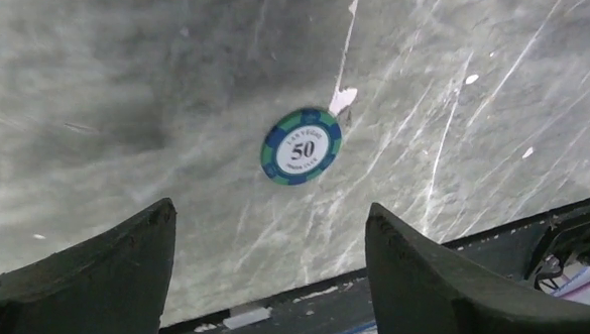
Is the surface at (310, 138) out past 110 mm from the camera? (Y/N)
Y
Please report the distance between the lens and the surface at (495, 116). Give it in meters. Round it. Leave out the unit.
0.26
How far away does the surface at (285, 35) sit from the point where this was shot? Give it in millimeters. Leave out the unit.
164
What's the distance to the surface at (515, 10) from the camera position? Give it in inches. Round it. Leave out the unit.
8
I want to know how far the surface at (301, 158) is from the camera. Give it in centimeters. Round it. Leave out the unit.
20
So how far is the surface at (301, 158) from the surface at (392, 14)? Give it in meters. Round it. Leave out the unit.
0.07
